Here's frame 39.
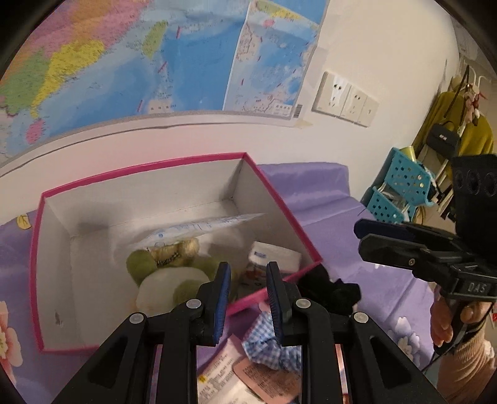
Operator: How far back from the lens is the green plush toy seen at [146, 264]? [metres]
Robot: 0.14 m.
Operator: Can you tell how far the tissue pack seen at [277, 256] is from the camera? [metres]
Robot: 0.19 m.
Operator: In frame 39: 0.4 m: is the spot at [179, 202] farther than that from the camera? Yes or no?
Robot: No.
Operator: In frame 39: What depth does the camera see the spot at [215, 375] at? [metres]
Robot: 0.15 m.
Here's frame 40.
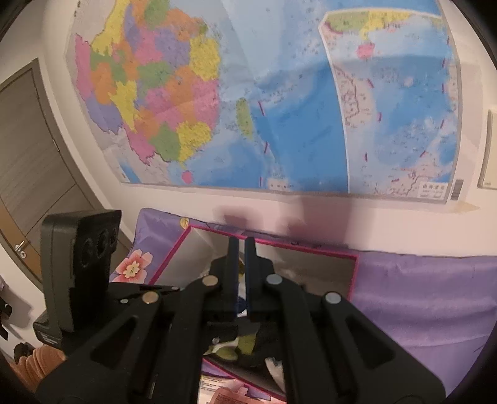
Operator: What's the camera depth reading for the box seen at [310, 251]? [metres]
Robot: 0.22 m.
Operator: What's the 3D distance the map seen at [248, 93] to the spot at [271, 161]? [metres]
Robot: 0.09 m.
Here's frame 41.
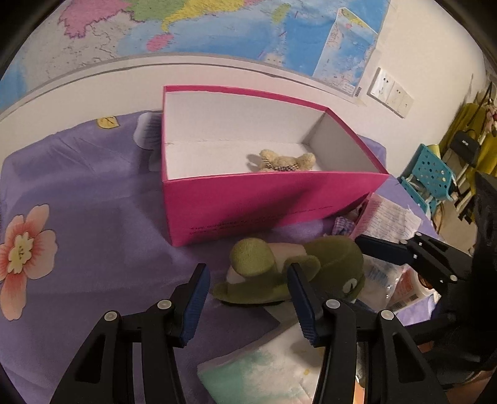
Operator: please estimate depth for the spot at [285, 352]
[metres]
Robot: 0.09 m.
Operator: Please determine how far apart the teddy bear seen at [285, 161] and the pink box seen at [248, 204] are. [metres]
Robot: 0.12 m.
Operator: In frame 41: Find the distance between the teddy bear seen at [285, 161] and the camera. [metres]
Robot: 0.25 m.
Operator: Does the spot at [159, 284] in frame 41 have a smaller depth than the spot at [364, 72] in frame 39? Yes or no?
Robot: Yes.
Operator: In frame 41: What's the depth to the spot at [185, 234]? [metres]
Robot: 0.17 m.
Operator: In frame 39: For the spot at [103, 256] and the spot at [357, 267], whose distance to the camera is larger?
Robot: The spot at [357, 267].
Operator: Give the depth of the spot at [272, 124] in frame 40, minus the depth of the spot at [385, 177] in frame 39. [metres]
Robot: -0.50 m.
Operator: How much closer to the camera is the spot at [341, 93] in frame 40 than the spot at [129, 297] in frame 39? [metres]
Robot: 0.05 m.
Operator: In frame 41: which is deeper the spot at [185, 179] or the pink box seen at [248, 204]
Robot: The pink box seen at [248, 204].
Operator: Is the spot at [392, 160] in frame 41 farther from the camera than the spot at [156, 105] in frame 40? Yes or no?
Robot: Yes.
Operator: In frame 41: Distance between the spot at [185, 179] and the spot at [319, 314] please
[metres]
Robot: 0.10 m.
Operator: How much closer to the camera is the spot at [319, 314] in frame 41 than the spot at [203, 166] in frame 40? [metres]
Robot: 0.23 m.
